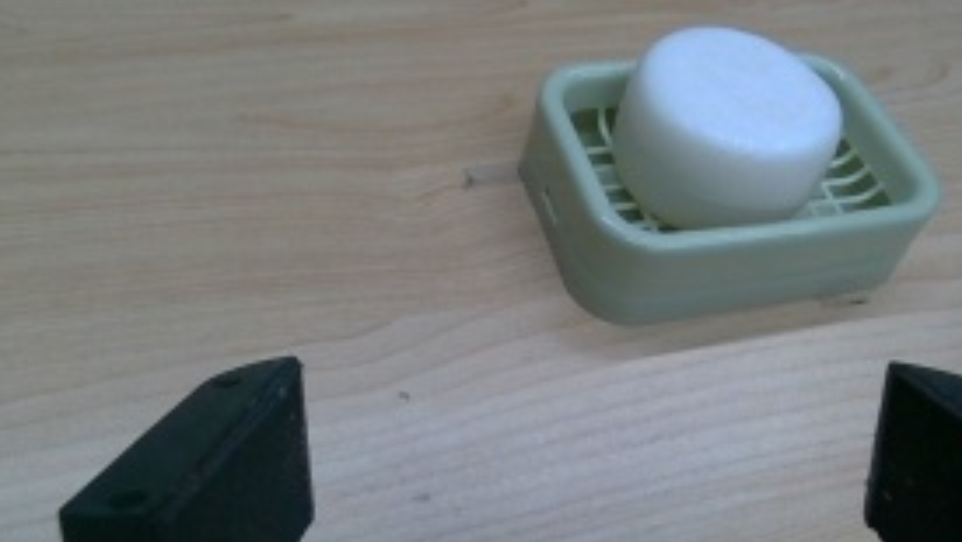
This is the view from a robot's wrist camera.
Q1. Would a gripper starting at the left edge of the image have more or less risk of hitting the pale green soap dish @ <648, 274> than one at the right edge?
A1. Less.

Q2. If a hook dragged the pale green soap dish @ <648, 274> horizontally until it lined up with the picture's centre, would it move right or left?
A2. Left.

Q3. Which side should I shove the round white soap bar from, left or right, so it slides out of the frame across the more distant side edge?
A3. Right.

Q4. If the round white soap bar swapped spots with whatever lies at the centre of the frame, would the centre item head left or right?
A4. Right.

